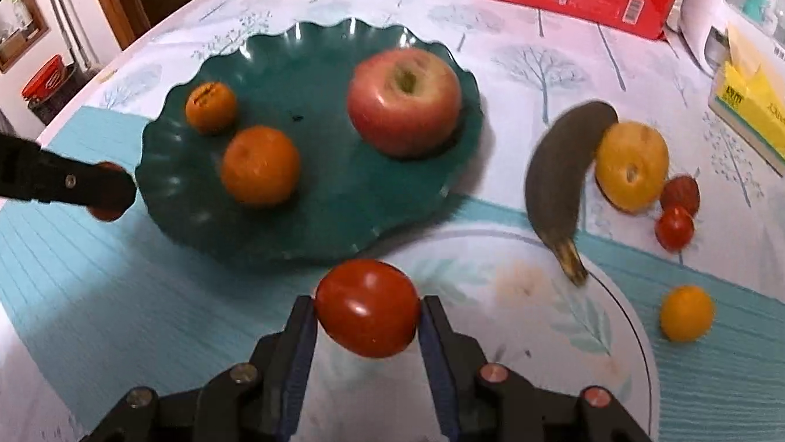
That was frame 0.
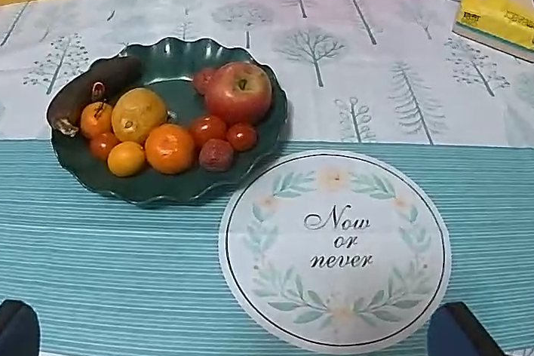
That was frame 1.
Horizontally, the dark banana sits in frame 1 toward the left.
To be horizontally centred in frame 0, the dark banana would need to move left.
